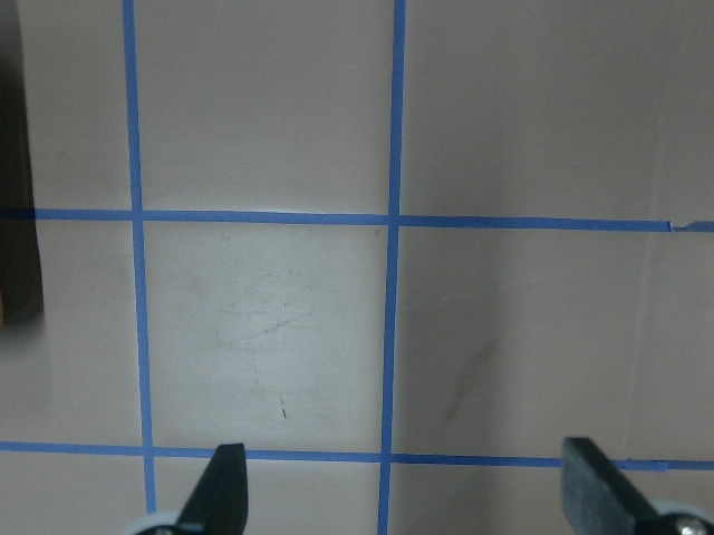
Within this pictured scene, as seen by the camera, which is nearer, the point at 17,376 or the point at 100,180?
the point at 100,180

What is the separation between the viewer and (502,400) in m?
0.503

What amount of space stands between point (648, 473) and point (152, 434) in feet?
1.631

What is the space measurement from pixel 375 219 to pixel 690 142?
0.951 ft

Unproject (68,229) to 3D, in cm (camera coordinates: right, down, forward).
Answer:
(-27.5, -3.5, 48.4)

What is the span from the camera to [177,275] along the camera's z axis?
0.489 m

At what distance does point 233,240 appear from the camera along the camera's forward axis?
483 millimetres

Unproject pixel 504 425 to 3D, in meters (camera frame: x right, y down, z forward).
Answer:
(0.141, 0.156, 0.507)

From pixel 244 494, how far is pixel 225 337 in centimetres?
36.7

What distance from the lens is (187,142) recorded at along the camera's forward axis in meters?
0.469

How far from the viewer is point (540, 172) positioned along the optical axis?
46.7cm

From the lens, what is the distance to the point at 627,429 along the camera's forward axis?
0.506m

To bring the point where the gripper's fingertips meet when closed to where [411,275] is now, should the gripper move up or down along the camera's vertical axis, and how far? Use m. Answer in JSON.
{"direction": "up", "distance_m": 0.050}

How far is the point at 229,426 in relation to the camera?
513 millimetres

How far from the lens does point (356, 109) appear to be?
461 millimetres

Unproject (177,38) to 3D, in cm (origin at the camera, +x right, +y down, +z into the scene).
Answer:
(-16.2, -20.1, 45.4)

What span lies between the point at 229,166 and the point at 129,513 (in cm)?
37.1

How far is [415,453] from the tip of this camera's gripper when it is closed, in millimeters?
378

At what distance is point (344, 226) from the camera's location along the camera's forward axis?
0.479 metres

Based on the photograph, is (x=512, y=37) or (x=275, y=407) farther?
(x=275, y=407)

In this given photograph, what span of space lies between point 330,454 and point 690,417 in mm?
355

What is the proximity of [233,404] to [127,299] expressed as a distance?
0.472 feet

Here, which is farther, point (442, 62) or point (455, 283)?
point (455, 283)

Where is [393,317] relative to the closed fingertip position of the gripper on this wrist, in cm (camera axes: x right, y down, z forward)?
(1.8, -1.0, 33.1)

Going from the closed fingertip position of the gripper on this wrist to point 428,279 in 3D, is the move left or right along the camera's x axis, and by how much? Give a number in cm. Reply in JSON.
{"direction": "right", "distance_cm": 5.1}
